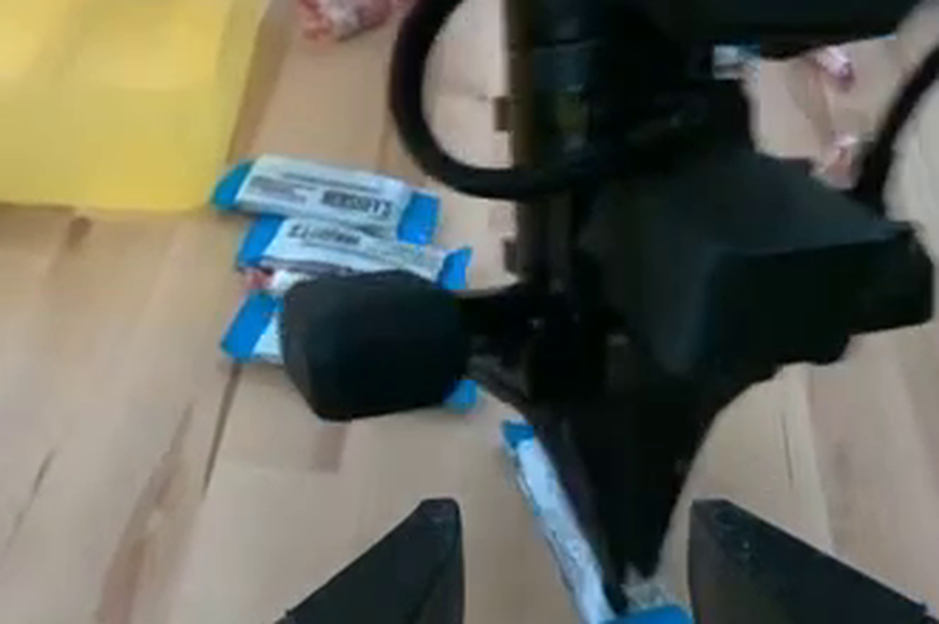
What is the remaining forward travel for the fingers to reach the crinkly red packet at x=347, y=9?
about 16.5 in

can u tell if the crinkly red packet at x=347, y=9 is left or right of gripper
left

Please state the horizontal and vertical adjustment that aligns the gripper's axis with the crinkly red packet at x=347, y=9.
left: 3.5 in; up: 2.9 in

